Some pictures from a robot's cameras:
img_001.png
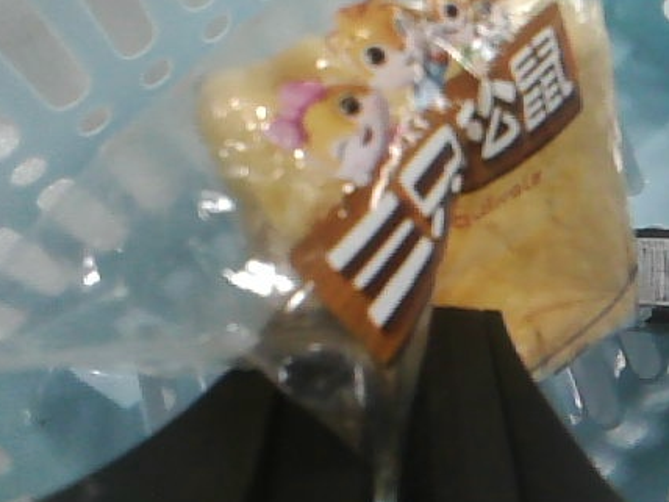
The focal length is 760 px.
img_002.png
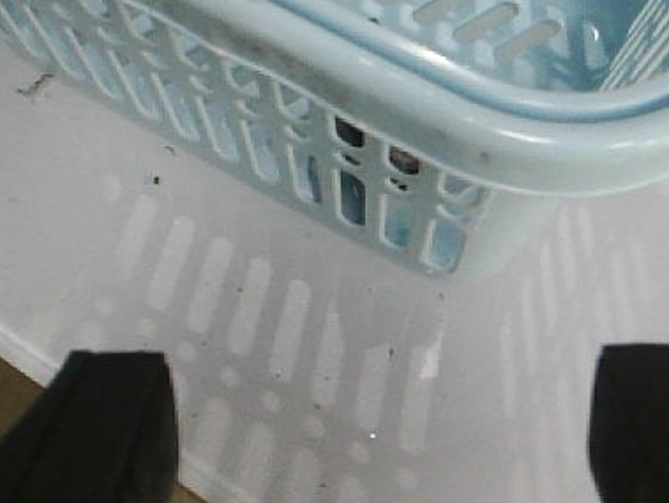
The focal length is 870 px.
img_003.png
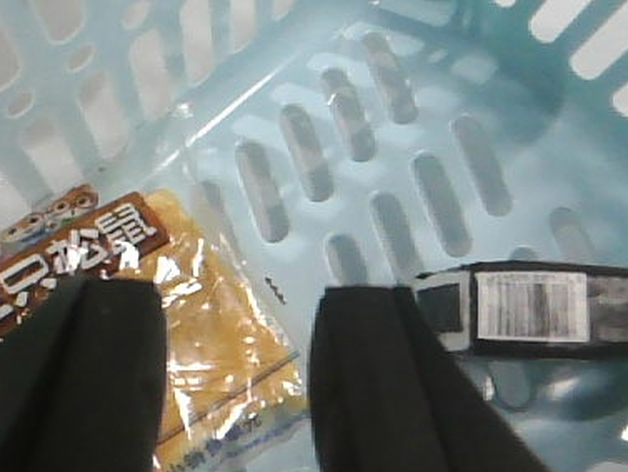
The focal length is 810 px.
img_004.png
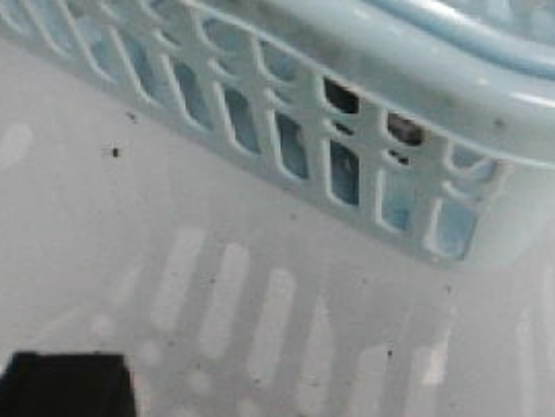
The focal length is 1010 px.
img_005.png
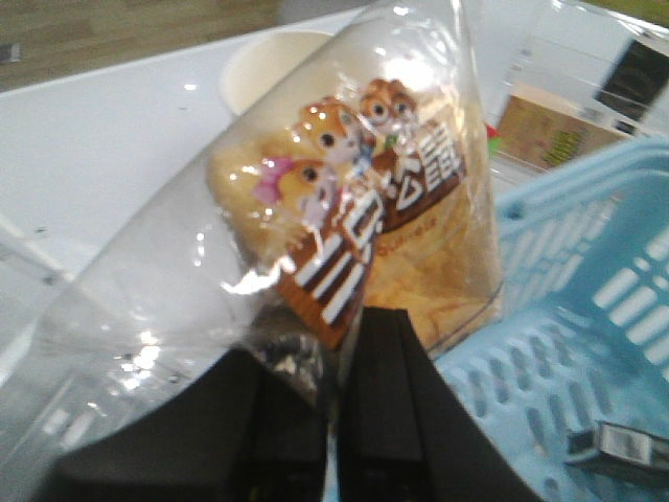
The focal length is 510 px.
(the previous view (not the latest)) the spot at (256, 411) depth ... 13.7 inches.
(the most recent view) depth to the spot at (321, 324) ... 3.8 inches.
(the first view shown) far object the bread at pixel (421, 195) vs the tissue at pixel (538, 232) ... The tissue.
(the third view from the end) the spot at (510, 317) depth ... 9.2 inches.
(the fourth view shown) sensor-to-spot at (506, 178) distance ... 10.1 inches.
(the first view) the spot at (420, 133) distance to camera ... 4.4 inches.
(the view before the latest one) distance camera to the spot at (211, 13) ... 8.3 inches.
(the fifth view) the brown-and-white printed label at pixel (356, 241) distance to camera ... 4.2 inches.
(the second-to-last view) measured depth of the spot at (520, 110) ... 7.1 inches.
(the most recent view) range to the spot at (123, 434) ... 2.7 inches.
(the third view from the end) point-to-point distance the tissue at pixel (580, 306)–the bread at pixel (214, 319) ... 4.0 inches.
